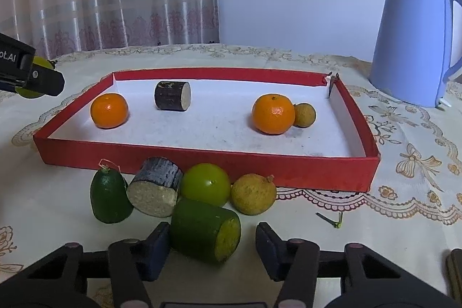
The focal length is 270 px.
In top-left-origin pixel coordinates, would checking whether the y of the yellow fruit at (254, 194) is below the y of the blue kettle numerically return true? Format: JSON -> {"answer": "no"}
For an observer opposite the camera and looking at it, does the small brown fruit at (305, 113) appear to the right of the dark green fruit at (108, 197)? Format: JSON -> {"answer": "no"}
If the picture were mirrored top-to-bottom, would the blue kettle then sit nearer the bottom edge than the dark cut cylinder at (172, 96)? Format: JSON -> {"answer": "yes"}
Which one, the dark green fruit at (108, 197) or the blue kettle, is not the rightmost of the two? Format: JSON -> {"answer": "the dark green fruit"}
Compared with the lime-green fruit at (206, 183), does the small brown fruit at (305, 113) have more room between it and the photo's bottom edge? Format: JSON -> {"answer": "yes"}
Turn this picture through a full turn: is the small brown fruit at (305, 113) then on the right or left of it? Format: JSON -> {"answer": "right"}
